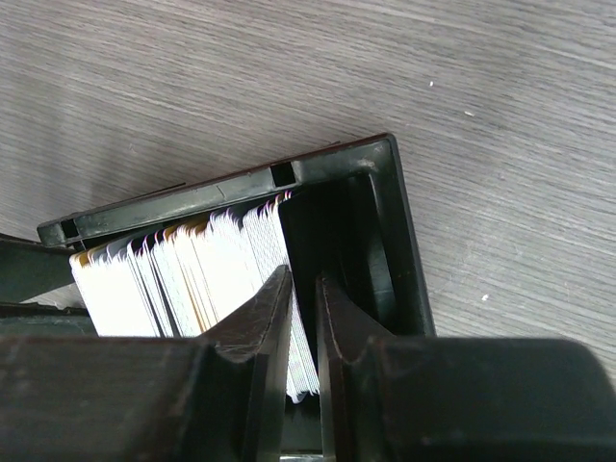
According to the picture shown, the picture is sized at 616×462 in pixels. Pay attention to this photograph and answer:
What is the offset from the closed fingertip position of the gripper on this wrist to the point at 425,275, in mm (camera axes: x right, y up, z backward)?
(63, -6, -47)

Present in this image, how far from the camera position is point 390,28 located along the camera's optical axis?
0.168 meters

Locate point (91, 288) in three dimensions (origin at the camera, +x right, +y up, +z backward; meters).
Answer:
(-0.103, -0.027, -0.177)

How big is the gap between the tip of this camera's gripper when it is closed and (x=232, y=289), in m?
0.032

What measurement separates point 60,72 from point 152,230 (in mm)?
127

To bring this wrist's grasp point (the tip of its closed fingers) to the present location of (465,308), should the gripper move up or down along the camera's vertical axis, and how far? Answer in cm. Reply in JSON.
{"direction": "down", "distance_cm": 2.3}

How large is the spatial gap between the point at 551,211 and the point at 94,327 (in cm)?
22.9

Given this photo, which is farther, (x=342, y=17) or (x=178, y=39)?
(x=178, y=39)

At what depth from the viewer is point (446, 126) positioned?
17.4 centimetres

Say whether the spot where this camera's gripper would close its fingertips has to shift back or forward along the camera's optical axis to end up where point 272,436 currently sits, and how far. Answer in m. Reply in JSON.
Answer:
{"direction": "back", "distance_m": 0.068}

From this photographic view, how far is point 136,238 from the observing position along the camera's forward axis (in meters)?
0.165

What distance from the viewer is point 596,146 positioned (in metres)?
0.162

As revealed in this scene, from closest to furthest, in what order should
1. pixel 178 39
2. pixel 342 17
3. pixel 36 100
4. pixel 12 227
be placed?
pixel 342 17
pixel 178 39
pixel 36 100
pixel 12 227

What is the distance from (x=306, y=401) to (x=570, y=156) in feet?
0.522

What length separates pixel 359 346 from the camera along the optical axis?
0.074 m

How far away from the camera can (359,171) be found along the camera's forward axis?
12.4cm

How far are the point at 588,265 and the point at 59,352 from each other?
210 mm

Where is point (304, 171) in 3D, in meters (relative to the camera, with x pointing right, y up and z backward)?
(-0.002, 0.020, -0.126)

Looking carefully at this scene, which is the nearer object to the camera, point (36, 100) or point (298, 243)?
point (298, 243)

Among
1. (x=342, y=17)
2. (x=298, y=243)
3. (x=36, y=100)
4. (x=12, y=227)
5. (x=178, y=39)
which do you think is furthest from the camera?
(x=12, y=227)

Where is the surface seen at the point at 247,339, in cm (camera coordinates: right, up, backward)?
(-1.3, -2.2, -7.8)

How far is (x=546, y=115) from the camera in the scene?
0.535ft

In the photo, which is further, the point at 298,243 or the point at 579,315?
the point at 579,315

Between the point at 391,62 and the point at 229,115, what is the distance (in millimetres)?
85

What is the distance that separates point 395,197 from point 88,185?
0.196m

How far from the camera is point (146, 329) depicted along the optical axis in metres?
0.176

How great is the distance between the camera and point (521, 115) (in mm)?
165
